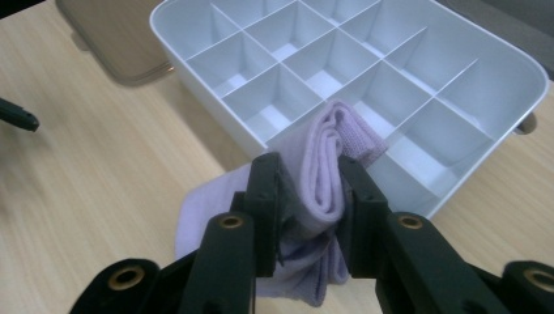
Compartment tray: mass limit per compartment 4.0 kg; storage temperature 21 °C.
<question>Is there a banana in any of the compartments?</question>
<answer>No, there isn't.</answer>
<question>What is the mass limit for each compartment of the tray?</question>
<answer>Each compartment has a mass limit of 4.0 kg.</answer>
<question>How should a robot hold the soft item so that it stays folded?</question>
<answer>Pinch all its layers together firmly.</answer>
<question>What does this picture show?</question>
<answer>A black gripper pinches a folded fabric item above a wood-look surface, next to a pale tray divided into compartments.</answer>
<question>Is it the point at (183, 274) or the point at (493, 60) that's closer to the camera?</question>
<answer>The point at (183, 274).</answer>
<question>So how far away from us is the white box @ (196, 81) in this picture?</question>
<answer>246 mm.</answer>
